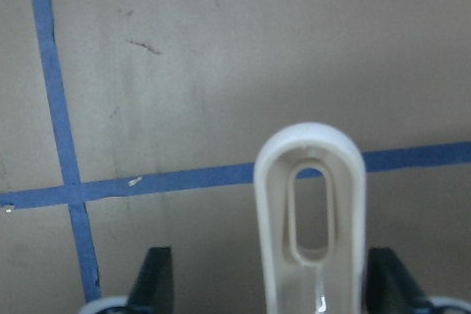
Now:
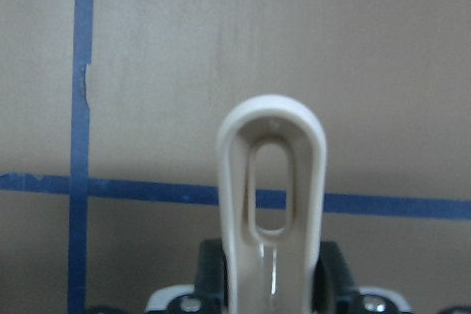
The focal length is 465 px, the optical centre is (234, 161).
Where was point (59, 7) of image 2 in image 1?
out of view
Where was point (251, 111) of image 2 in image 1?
moved
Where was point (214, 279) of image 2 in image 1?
on the gripper
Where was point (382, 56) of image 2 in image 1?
out of view
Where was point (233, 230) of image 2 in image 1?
moved
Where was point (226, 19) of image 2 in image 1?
out of view
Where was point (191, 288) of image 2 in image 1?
on the gripper
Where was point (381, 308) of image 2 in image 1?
on the gripper
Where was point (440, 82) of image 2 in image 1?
out of view
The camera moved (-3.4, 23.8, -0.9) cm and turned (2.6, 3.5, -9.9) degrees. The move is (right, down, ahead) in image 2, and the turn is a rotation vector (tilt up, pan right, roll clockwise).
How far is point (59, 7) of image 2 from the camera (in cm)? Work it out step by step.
Match in image 1: out of view, so can't triangulate
Depth ≈ 24.7 cm
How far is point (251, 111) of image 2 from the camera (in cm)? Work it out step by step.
Match in image 1: it moved, so can't triangulate
Depth ≈ 13.5 cm
